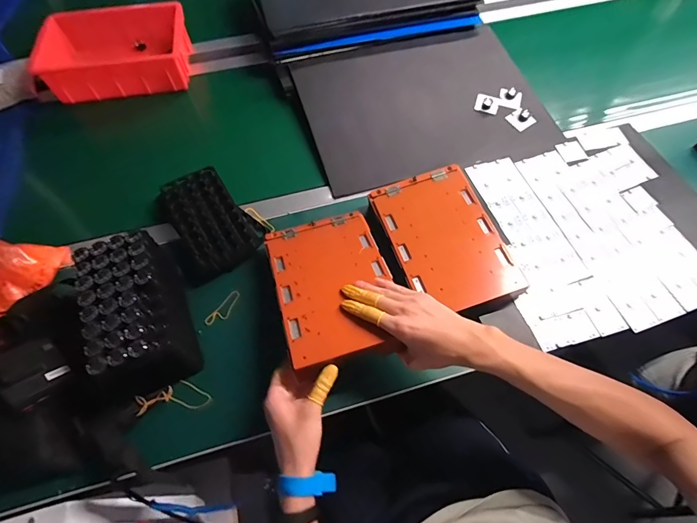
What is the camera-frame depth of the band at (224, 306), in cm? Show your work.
Edges: (240, 293), (206, 326)
True size across the view ≈ 7.5 cm
Size in pixels = √((240 - 206)² + (326 - 293)²) = 47 px
Focal length ≈ 380 px
Depth = focal length × true size / size in pixels = 380 × 7.5 / 47 = 60.6 cm
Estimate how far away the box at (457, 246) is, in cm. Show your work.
Edges: (416, 176), (479, 307)
True size across the view ≈ 24.1 cm
Size in pixels = √((479 - 416)² + (307 - 176)²) = 145 px
Depth = focal length × true size / size in pixels = 380 × 24.1 / 145 = 63.2 cm
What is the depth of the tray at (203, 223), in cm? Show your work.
Edges: (186, 175), (233, 269)
True size across the view ≈ 18.5 cm
Size in pixels = √((233 - 186)² + (269 - 175)²) = 105 px
Depth = focal length × true size / size in pixels = 380 × 18.5 / 105 = 67.0 cm
